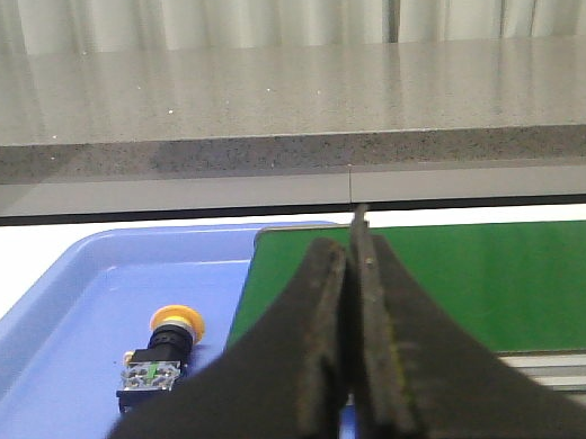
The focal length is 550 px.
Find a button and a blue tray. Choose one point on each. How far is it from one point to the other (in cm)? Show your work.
Button: pixel (160, 356), depth ≈ 36.6 cm
Blue tray: pixel (53, 294), depth ≈ 45.6 cm
Gap across the image ≈ 11.9 cm
Depth gap = 45.6 - 36.6 = 9.0 cm
Distance = √(gap across the image² + depth gap²) = √(11.9² + 9.0²) = 14.9 cm
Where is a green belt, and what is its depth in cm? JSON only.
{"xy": [526, 284], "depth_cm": 36.2}
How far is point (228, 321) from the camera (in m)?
0.447
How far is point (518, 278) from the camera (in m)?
0.369
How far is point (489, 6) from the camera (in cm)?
117.4
